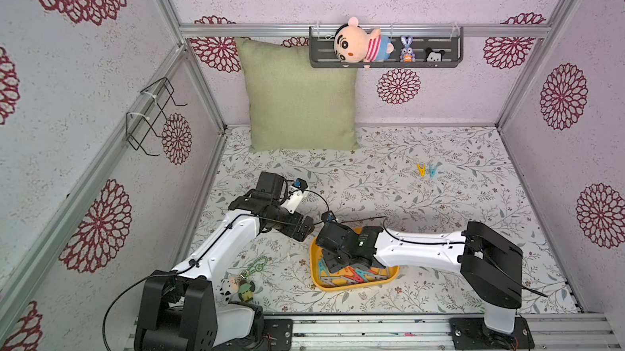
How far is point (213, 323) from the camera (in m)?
0.452
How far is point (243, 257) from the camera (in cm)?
88.8
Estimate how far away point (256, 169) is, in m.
1.107
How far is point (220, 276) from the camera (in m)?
0.489
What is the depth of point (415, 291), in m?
0.828
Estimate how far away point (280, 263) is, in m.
0.878
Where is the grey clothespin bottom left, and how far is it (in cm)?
(327, 279), 83.6 cm
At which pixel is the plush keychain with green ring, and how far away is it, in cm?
(239, 283), 82.5 cm
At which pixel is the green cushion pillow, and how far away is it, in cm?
(302, 98), 100.0 cm
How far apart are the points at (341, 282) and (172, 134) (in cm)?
70.5
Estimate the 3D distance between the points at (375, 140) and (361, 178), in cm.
19.7
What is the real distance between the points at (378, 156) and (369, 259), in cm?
58.1
